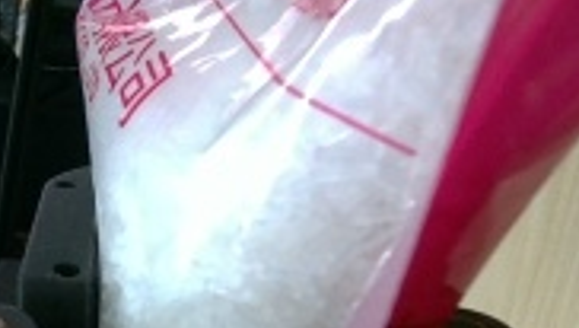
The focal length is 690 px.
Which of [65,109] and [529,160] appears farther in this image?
[65,109]

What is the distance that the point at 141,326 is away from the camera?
74 millimetres

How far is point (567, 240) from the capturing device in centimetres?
23.7

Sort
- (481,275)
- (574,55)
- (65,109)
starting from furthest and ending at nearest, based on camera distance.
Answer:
1. (65,109)
2. (481,275)
3. (574,55)

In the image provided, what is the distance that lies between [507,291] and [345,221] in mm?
208

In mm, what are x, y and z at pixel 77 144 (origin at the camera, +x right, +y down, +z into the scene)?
(-531, -51, 1688)

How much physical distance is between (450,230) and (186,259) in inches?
1.04

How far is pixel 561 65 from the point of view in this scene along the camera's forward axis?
0.186ft

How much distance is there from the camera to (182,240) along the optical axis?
0.07 meters

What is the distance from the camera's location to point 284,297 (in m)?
0.07

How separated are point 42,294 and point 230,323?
2.5 centimetres

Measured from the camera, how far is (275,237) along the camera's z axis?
0.217 ft

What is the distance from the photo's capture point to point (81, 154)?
1696 millimetres

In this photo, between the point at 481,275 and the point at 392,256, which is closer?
the point at 392,256

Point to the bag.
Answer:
(262, 132)

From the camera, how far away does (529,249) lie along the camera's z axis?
24.9 centimetres

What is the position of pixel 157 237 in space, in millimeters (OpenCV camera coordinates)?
(-15, 8, 76)
